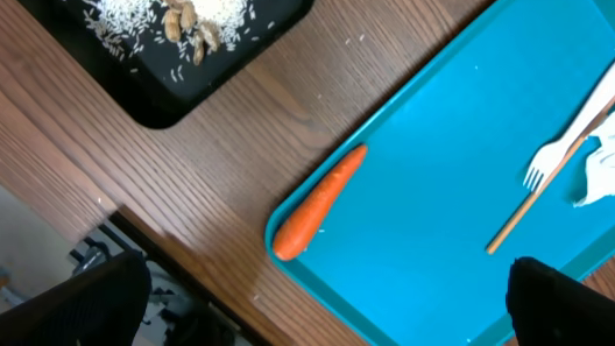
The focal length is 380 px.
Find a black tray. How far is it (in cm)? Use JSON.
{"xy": [156, 99], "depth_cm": 34.3}
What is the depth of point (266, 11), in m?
0.328
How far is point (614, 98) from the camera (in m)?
0.368
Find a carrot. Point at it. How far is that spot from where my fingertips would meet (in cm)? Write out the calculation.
Where the fingertips would meet: at (326, 271), depth ≈ 9.5 cm
Carrot: at (298, 230), depth ≈ 35.9 cm
Ahead = object depth - fingertip depth = 35.9 - 9.5 = 26.4 cm
Right of the fingertips ≈ -2.9 cm
Down from the fingertips ≈ 5.4 cm
Total distance = √(ahead² + right² + down²) = √(26.4² + (-2.9)² + 5.4²) = 27.1 cm
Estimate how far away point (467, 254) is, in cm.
41.0
